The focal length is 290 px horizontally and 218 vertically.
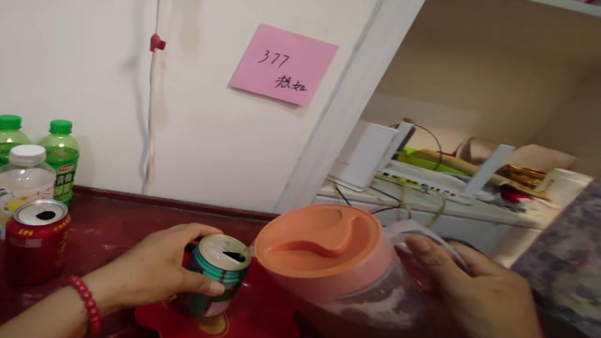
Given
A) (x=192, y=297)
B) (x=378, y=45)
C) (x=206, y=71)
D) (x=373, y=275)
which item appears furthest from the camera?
(x=378, y=45)

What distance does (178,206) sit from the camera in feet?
1.826

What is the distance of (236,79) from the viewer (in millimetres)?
457

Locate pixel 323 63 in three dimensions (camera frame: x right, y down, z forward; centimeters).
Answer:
(4.1, -22.7, 49.4)

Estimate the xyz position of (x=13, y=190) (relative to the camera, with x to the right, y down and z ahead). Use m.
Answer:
(-0.345, 0.048, 0.285)

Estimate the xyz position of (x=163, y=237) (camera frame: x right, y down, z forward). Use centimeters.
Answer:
(-13.7, 9.6, 29.7)

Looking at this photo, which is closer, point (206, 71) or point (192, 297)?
point (192, 297)

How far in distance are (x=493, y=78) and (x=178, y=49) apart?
1.085m

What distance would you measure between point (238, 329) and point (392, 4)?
0.616m

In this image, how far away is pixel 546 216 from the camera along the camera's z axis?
961mm

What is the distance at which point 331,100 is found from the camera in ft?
1.762

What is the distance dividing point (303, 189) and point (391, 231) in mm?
322

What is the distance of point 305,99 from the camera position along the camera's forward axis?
0.521m

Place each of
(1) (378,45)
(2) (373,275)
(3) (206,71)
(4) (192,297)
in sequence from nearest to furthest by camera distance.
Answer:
(2) (373,275) < (4) (192,297) < (3) (206,71) < (1) (378,45)

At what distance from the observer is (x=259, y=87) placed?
480mm

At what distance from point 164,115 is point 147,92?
6.3 cm

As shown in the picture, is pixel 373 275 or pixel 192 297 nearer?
pixel 373 275

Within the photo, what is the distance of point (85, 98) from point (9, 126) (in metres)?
0.131

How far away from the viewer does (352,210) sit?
35.0cm

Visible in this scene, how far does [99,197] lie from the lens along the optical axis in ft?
1.617

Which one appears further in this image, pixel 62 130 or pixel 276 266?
pixel 62 130

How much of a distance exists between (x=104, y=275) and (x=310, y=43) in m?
0.485

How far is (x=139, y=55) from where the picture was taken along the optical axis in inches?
15.03
